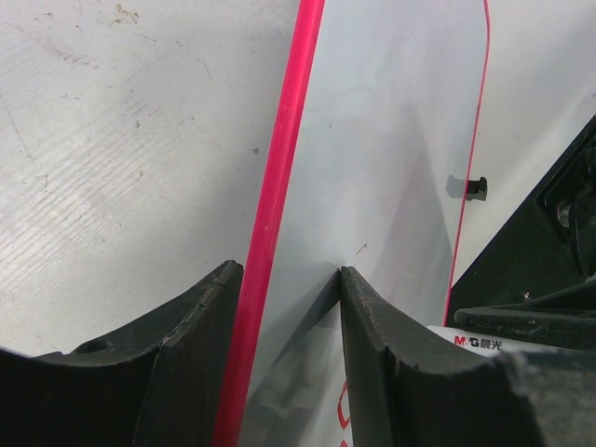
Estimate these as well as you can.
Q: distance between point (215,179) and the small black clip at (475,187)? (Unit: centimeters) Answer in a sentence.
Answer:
I get 24.0 cm.
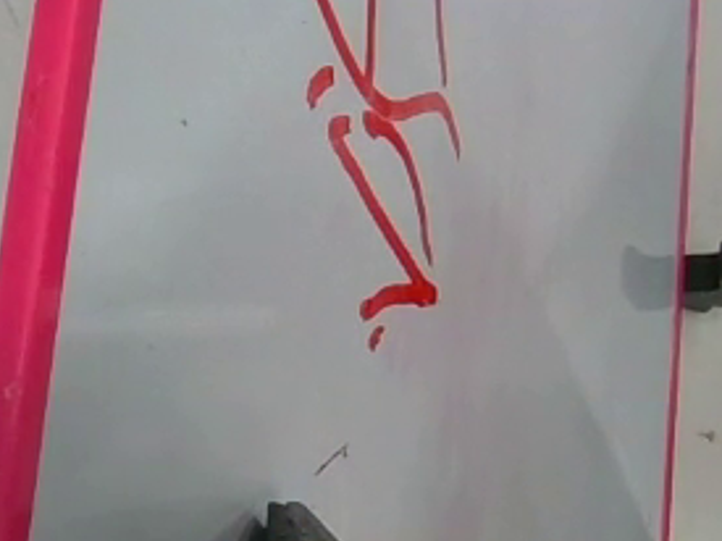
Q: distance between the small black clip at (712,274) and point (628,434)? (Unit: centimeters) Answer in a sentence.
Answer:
I get 9.0 cm.
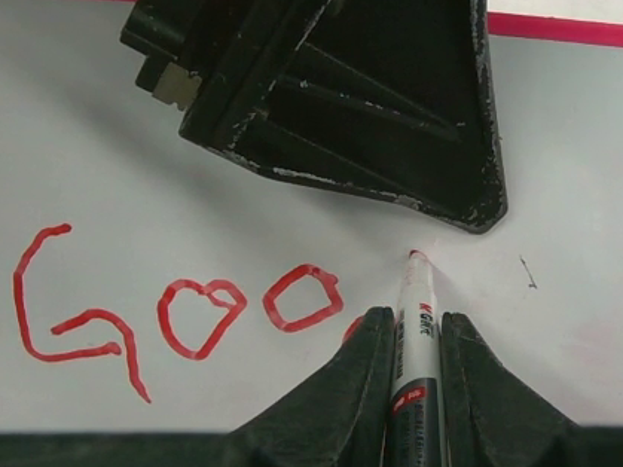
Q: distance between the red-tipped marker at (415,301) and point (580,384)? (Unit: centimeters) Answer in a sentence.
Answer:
I get 7.3 cm.
